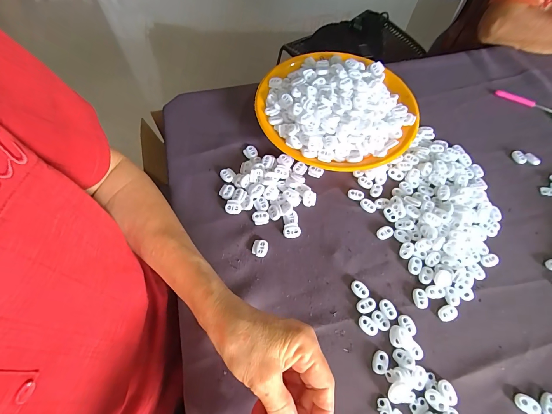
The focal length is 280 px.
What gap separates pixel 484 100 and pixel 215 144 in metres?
0.48

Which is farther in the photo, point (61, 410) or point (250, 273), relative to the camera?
point (250, 273)

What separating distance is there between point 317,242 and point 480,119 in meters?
0.36

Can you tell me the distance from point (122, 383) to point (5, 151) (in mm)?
228

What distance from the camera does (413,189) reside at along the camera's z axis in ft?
1.30

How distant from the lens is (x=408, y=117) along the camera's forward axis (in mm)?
413

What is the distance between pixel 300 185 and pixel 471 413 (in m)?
0.31

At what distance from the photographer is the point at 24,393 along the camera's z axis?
0.588 ft

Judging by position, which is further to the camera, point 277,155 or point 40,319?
point 277,155

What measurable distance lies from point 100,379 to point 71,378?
0.101 feet

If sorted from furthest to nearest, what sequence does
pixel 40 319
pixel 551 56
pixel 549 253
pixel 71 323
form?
pixel 551 56 → pixel 549 253 → pixel 71 323 → pixel 40 319

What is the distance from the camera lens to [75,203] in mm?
203

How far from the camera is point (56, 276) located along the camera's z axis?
18.6 cm

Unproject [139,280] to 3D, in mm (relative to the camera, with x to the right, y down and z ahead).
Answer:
(-138, 74, 279)

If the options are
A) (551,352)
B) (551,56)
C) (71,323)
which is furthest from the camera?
(551,56)

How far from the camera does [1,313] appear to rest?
0.16 meters

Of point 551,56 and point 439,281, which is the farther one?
point 551,56

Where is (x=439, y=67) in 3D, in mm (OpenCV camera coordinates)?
(310, -265, 525)

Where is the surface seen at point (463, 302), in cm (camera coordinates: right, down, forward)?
(22.2, 11.3, 32.7)

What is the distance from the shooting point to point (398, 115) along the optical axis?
41.1 centimetres

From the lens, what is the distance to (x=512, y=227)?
377 mm

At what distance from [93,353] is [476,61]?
744mm

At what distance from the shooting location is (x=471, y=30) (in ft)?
2.39
